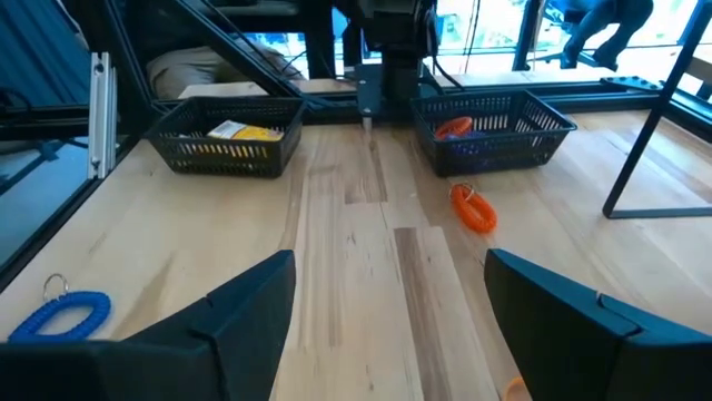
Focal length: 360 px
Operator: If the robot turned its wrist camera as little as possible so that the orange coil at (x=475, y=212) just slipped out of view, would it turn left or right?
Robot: left
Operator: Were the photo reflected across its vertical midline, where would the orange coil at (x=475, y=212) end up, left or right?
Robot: left
